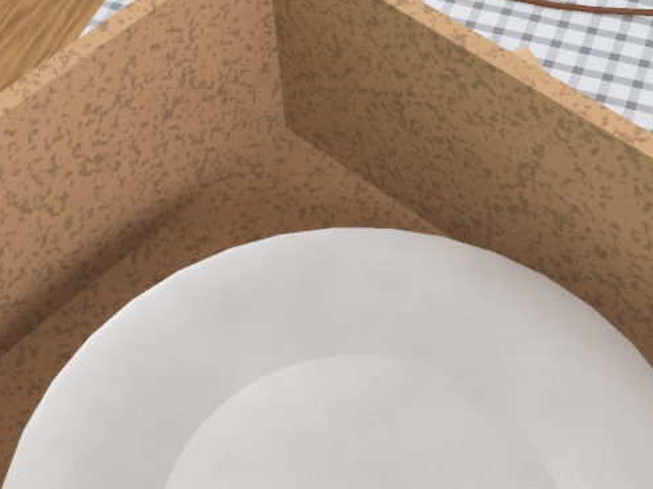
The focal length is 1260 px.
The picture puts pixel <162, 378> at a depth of 18 inches.
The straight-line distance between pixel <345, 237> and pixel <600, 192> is 4 inches.
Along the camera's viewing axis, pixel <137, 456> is 17 inches out.
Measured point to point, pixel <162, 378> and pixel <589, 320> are 6 inches apart.
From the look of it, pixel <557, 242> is 20 inches from the camera.
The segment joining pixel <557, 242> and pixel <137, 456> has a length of 7 inches.
